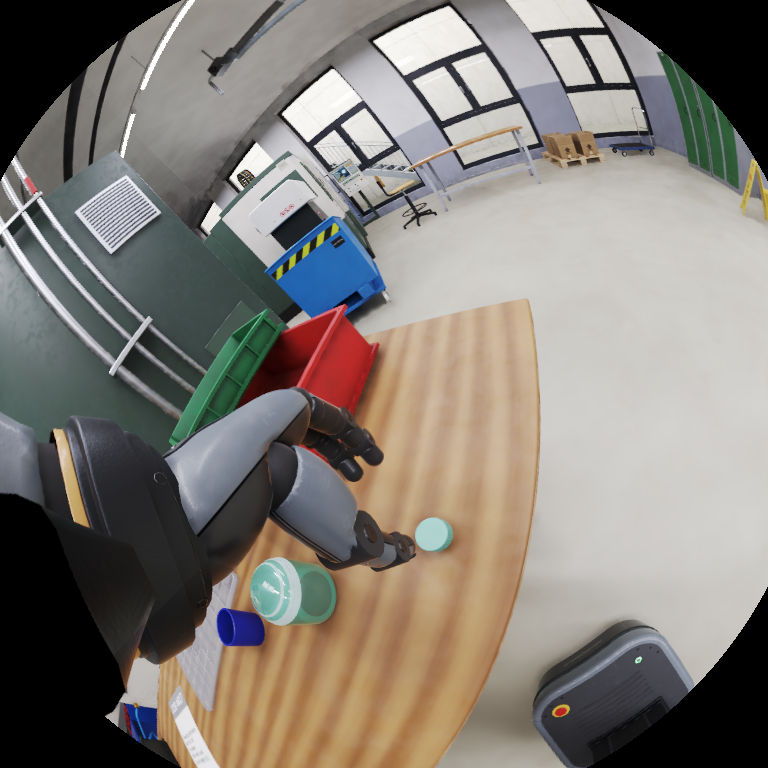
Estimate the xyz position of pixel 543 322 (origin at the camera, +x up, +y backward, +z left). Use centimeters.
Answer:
(34.3, -124.5, -88.9)

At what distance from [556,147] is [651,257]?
308.1 cm

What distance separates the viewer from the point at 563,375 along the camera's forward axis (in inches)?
40.12

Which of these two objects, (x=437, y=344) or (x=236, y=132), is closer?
(x=437, y=344)

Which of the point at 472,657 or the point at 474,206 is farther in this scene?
the point at 474,206

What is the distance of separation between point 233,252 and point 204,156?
3.691 meters

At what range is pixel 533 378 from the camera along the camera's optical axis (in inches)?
10.47

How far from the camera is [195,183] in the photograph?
4033mm

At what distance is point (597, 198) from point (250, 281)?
4.513 meters

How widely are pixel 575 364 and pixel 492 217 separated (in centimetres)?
222.8

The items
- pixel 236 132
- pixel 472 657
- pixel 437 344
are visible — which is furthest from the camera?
pixel 236 132

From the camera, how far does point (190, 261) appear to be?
68.4cm

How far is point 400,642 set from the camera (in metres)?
0.166

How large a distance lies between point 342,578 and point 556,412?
1.066m

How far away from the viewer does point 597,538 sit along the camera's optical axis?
1.900 feet

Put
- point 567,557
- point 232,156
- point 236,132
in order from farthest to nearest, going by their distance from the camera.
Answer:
point 232,156 > point 236,132 > point 567,557

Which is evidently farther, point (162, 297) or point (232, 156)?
point (232, 156)

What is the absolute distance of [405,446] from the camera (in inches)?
12.43

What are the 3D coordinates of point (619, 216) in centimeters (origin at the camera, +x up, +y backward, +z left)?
(144.2, -125.3, -202.7)

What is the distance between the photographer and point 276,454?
78 millimetres

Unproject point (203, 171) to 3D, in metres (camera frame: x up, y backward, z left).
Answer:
(5.250, -3.814, 4.459)

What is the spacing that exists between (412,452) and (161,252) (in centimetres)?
100.4

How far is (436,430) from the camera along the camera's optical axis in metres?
0.304
